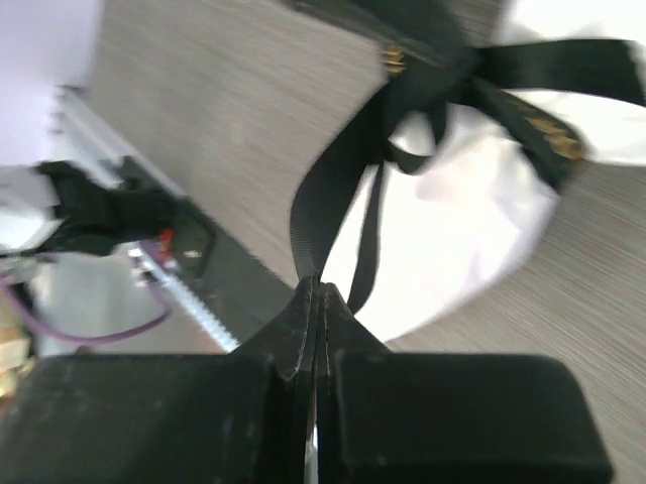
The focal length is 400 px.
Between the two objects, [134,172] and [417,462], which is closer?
[417,462]

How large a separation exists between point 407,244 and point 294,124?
0.17 metres

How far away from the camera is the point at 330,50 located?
1.088 feet

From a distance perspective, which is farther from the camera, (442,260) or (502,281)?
(502,281)

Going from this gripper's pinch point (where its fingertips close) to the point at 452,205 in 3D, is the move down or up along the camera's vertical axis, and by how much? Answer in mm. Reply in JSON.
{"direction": "up", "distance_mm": 40}

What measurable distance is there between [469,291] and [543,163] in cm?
8.1

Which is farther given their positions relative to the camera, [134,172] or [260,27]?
[134,172]

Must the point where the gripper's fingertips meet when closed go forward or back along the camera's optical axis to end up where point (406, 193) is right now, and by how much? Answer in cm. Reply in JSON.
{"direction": "forward", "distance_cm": 10.6}

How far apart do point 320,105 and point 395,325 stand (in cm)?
20.0

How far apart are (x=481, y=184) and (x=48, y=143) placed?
70.4 cm

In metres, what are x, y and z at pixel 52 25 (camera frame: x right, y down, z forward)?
(-0.387, -0.308, 0.558)

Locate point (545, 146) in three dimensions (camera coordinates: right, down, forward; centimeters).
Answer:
(11.9, -5.1, 21.1)

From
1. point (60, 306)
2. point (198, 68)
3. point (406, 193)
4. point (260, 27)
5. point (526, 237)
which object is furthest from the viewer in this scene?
point (60, 306)

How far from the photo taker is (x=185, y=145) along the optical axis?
457 mm

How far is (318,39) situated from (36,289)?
30.26 inches

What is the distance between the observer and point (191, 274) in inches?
18.60

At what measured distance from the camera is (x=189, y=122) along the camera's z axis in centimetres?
44.9

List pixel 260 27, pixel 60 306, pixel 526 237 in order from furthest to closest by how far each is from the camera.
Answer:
pixel 60 306 > pixel 260 27 > pixel 526 237

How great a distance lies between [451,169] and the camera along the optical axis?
0.781ft

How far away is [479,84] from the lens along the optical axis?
0.725 ft

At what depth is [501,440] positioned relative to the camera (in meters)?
0.03

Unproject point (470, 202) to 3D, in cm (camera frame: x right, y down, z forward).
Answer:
(8.6, -2.3, 23.1)

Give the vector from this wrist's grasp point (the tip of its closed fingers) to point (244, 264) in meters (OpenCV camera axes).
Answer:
(-0.083, 0.007, 0.274)

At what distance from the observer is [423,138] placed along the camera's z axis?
0.24 meters

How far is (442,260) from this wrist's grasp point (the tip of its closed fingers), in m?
0.11

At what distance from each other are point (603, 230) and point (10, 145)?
77.2 centimetres

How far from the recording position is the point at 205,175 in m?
0.44
